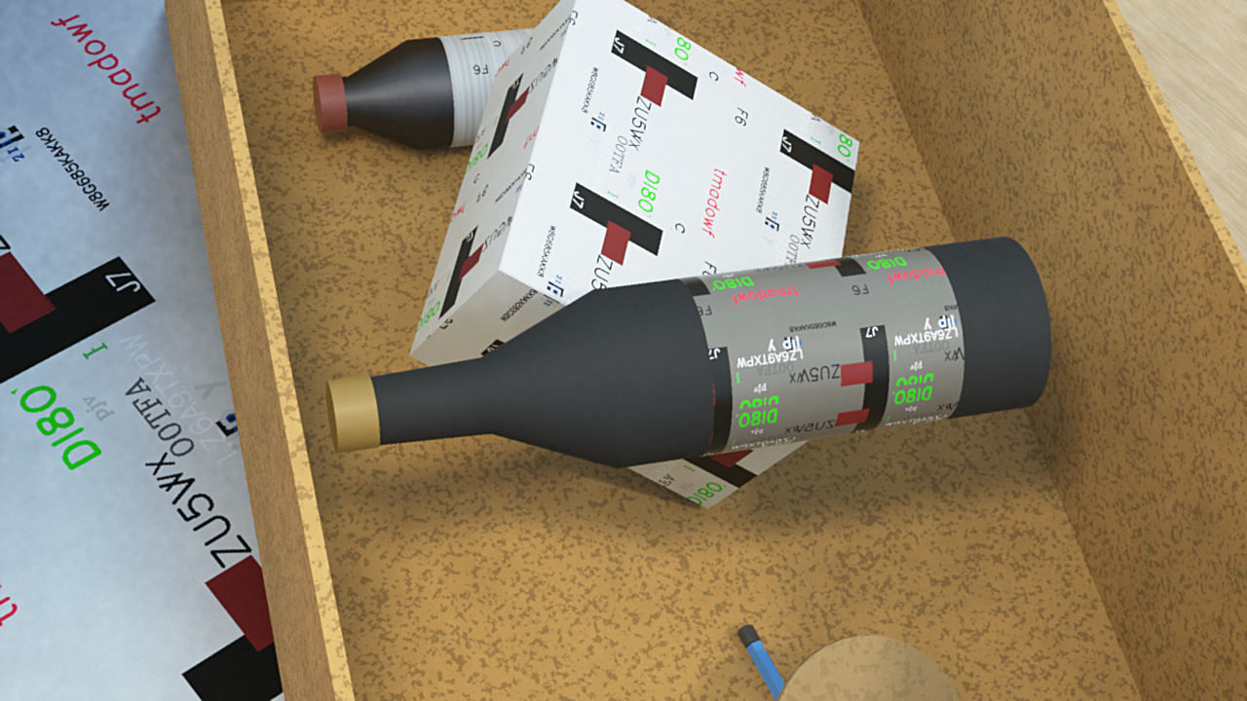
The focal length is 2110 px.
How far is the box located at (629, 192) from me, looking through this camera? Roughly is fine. 964 millimeters
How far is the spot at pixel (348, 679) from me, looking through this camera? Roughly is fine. 714 millimeters
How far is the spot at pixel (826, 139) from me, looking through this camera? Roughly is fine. 1054 millimeters
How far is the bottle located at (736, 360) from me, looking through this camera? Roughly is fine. 860 millimeters
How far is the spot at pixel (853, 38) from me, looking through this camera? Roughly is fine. 1218 millimeters
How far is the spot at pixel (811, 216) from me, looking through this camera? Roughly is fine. 1023 millimeters
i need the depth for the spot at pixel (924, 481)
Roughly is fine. 1052 millimeters
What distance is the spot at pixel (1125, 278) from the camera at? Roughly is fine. 962 millimeters
